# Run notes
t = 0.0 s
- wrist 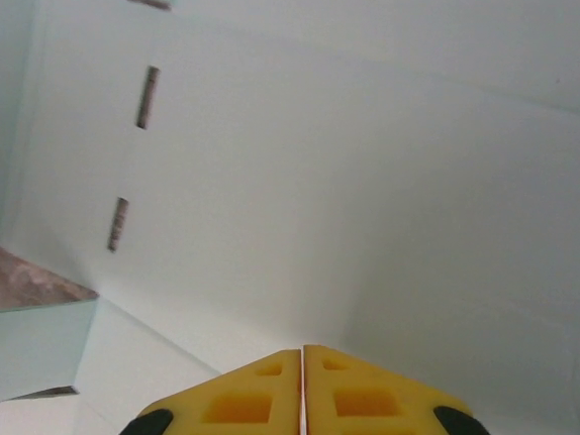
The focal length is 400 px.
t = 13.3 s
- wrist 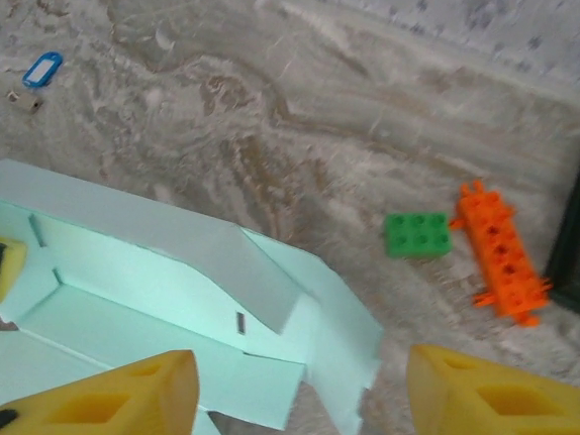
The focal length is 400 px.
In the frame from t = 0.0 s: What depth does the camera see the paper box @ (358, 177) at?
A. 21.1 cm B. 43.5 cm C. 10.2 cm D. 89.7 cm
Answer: C. 10.2 cm
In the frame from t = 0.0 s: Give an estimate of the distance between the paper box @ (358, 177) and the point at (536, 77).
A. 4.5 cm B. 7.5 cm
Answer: A. 4.5 cm
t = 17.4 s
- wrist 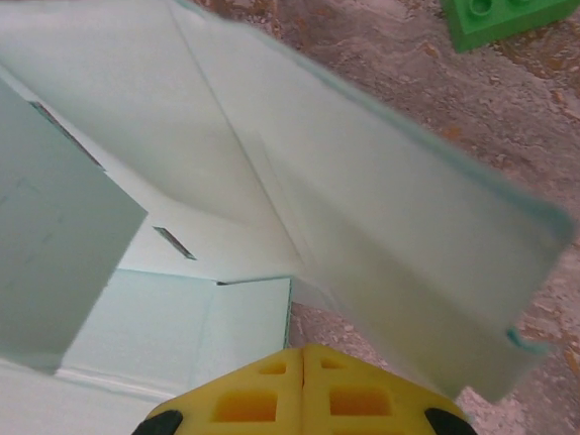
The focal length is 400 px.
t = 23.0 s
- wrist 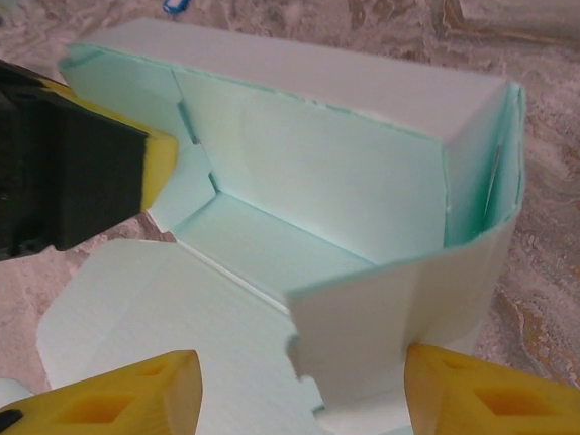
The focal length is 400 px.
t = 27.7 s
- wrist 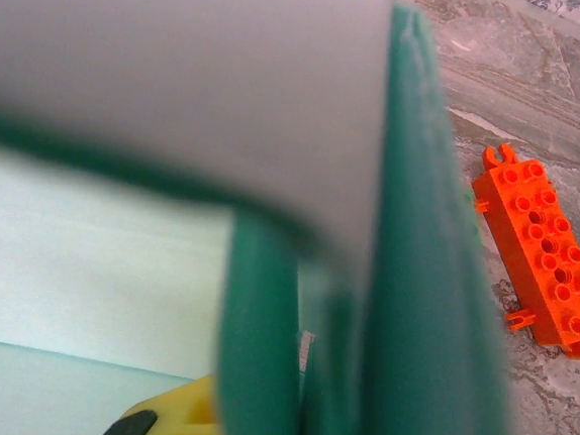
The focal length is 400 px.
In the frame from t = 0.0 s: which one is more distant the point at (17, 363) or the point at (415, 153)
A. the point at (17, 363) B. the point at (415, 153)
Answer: A. the point at (17, 363)
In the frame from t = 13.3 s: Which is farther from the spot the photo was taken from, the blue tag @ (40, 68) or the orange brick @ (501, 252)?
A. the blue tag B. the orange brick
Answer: A. the blue tag
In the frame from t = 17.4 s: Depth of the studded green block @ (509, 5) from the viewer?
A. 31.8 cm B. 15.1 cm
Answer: B. 15.1 cm
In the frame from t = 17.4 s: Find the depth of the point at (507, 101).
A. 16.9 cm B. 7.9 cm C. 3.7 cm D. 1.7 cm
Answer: A. 16.9 cm
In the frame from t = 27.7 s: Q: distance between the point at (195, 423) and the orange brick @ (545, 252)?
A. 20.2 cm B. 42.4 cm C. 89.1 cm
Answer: A. 20.2 cm
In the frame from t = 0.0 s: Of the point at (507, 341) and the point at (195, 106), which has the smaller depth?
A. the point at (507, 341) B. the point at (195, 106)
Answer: A. the point at (507, 341)
